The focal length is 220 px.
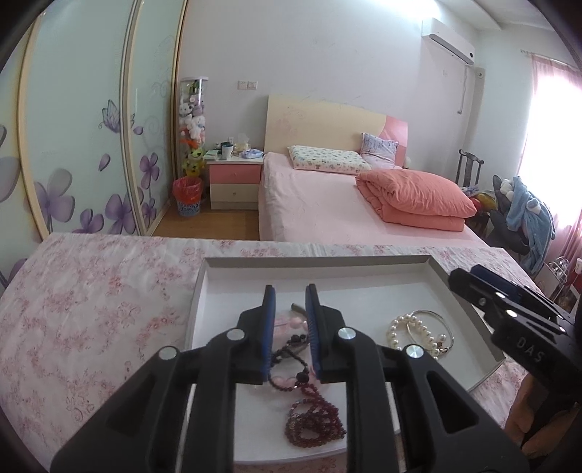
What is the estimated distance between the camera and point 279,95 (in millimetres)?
1721

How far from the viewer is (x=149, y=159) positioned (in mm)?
1373

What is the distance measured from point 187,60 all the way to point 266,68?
75.8 centimetres

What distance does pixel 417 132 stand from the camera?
6.837ft

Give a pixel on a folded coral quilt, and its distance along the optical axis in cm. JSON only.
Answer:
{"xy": [418, 196], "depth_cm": 104.7}

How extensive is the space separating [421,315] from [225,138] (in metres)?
2.121

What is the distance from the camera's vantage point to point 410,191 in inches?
41.54

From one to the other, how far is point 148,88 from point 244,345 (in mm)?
1805

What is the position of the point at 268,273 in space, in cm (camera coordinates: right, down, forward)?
(-2.6, 4.3, 26.4)

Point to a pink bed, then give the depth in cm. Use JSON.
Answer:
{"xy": [327, 214], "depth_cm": 113.4}

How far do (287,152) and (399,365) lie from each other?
209.9 centimetres

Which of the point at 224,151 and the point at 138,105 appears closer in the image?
the point at 138,105

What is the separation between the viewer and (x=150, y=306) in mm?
210

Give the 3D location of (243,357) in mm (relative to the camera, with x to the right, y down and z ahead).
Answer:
(-16, 42, 68)

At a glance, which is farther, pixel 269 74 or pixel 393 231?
pixel 269 74

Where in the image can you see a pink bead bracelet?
(287, 322)

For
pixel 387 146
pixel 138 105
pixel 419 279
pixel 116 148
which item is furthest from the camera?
pixel 387 146

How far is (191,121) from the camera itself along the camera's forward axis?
158.9 cm

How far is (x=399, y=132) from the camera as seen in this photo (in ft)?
6.567

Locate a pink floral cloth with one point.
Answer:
(91, 302)

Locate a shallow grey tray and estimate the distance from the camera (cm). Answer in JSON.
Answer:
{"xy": [320, 259], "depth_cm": 27.3}

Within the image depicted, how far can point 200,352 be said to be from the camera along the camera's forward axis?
6.8 centimetres

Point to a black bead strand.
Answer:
(291,355)
